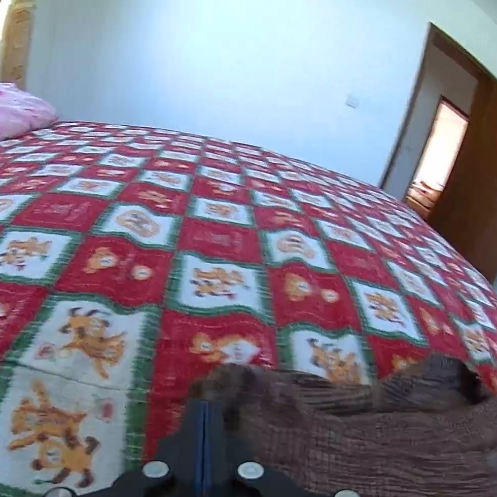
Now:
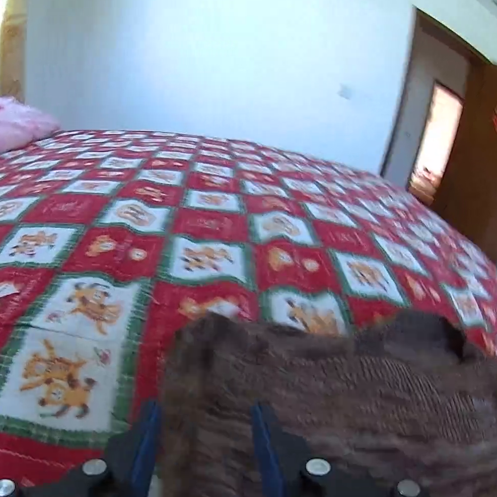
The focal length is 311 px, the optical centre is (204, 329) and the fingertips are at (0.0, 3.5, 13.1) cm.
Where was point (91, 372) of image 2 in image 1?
[92, 428]
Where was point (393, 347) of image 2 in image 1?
[416, 397]
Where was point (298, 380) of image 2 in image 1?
[327, 443]
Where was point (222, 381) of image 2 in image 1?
[249, 449]
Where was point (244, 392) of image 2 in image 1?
[273, 463]
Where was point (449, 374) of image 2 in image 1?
[468, 425]
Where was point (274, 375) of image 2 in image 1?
[302, 438]
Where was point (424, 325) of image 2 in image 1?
[445, 373]
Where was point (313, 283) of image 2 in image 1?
[332, 318]
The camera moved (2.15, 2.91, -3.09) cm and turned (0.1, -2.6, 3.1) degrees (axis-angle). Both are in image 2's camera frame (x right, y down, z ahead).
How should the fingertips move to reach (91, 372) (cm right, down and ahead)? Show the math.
In image 1: (92, 428)
Lens distortion: too large to triangulate
Depth ≈ 18.5 cm
Right of the camera ≈ -7.1 cm
Down from the camera ≈ 2.7 cm
Offset = (right, down, depth) − fingertips = (-7.1, 2.7, 18.5) − (0.0, 3.5, 13.1) = (-7.1, -0.8, 5.4) cm
Between the fingers? no
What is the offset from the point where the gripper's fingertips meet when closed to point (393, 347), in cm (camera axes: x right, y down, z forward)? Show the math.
In image 1: (416, 397)
Lens distortion: too large to triangulate
Depth ≈ 22.5 cm
Right of the camera ≈ 15.8 cm
Down from the camera ≈ 1.5 cm
Offset = (right, down, depth) − fingertips = (15.8, 1.5, 22.5) − (0.0, 3.5, 13.1) = (15.8, -2.0, 9.4) cm
Between the fingers? no
